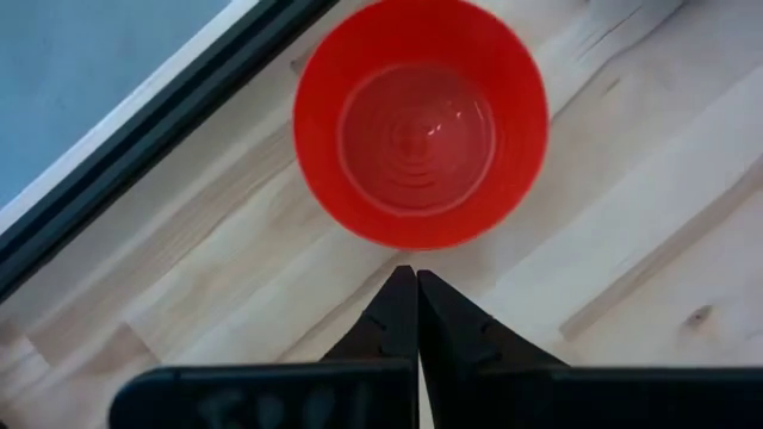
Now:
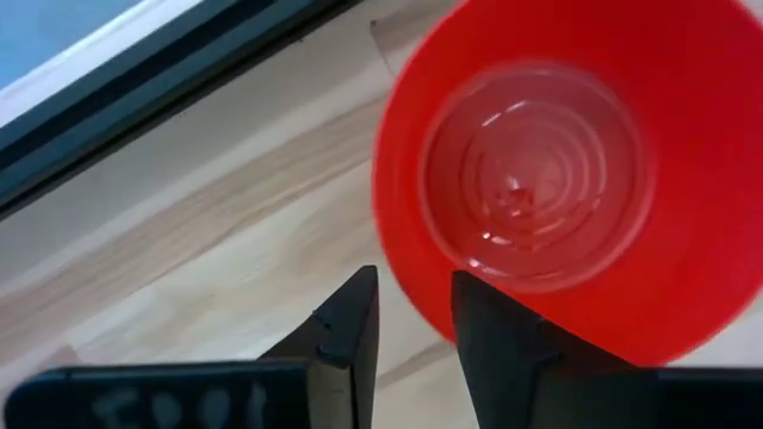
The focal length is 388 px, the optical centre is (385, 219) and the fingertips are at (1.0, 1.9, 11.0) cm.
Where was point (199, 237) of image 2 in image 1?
[205, 225]
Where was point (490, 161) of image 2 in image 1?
[389, 130]
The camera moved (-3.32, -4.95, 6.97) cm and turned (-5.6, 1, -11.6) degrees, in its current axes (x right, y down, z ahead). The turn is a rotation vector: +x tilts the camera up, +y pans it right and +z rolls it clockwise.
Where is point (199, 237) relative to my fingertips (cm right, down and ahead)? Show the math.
In image 1: (205, 225)
Lens distortion: small
Corrected for the turn = (205, 225) rotated by (5.6, -1, 11.6) degrees = (202, 149)
Shift in y = 149 - 237 = -88 px
Pixels from centre = 149 - 219 = -70 px
Depth = (focal length × move down - pixels from centre × move ahead) / shift = (388 × (-4.95) - (-70) × 6.97) / (-88) = (-1920.6 - (-487.9)) / (-88) = -1432.7 / (-88) = 16.3 cm
Right of the camera = (x - centre x) × depth / focal length = (199 - 385) × 16.3 / 388 = -7.8 cm
Down from the camera = (y - centre y) × depth / focal length = (237 - 219) × 16.3 / 388 = 0.8 cm
From the fingertips = (right, down, depth) - fingertips = (-7.8, 0.8, 16.3) - (1.0, 1.9, 11.0) = (-8.8, -1.1, 5.3) cm
Between the fingers? no
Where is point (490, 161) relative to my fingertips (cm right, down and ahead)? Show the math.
In image 1: (389, 130)
Lens distortion: small
Corrected for the turn = (389, 130) rotated by (5.6, -1, 11.6) degrees = (404, 91)
Shift in x = 404 - 490 = -86 px
Pixels from centre = 404 - 385 = 19 px
Depth = (focal length × move right - pixels from centre × move ahead) / shift = (388 × (-3.32) - 19 × 6.97) / (-86) = (-1288.16 - 132.43) / (-86) = -1420.59 / (-86) = 16.5 cm
Right of the camera = (x - centre x) × depth / focal length = (490 - 385) × 16.5 / 388 = 4.5 cm
Down from the camera = (y - centre y) × depth / focal length = (161 - 219) × 16.5 / 388 = -2.5 cm
From the fingertips = (right, down, depth) - fingertips = (4.5, -2.5, 16.5) - (1.0, 1.9, 11.0) = (3.5, -4.4, 5.5) cm
Between the fingers? no
